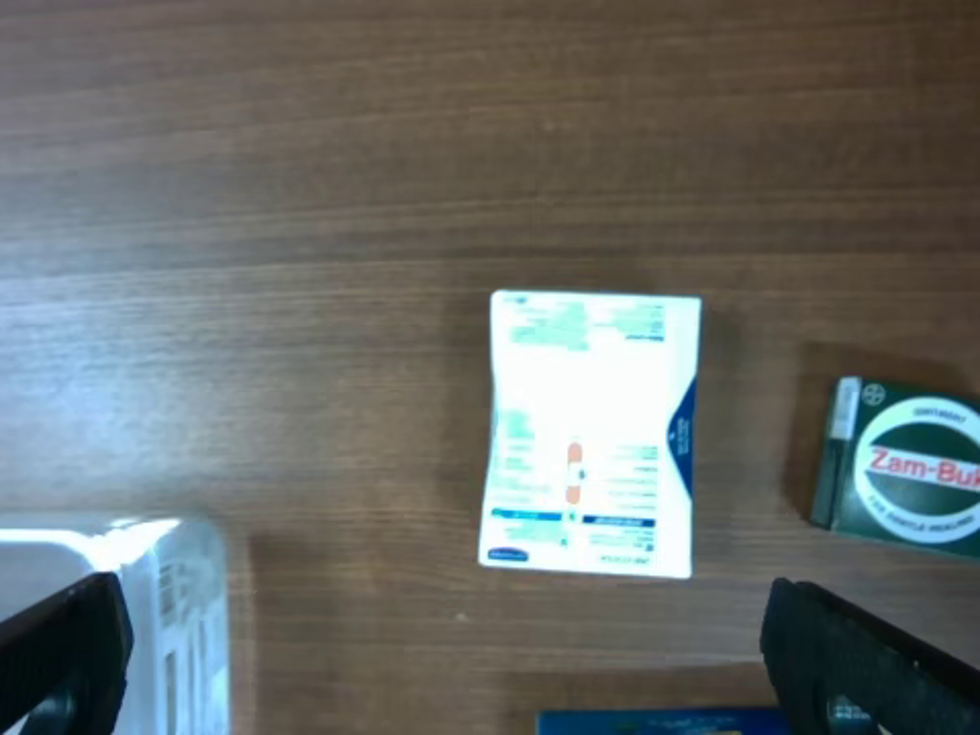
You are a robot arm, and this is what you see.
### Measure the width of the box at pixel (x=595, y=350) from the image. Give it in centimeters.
7.5 cm

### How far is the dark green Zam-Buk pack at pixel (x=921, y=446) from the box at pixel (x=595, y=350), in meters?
0.133 m

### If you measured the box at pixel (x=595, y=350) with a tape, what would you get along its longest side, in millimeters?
106 mm

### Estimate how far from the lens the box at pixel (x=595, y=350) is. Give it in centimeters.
25.4 cm

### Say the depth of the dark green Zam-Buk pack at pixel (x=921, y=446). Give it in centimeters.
25.5 cm

